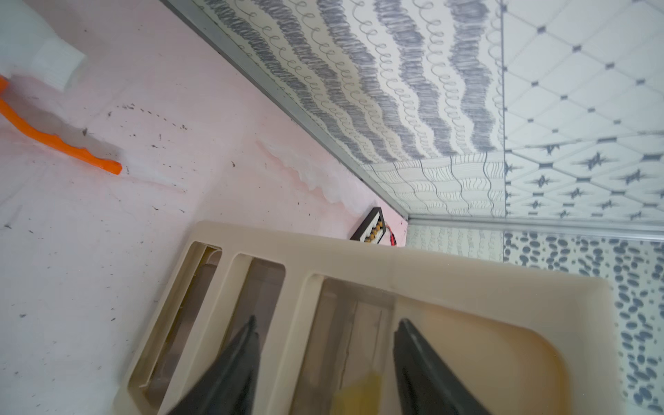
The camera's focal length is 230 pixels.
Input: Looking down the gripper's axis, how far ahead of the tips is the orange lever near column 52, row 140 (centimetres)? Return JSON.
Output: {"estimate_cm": 9.9}
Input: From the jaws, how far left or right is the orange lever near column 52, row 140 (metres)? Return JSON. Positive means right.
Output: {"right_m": -0.191}
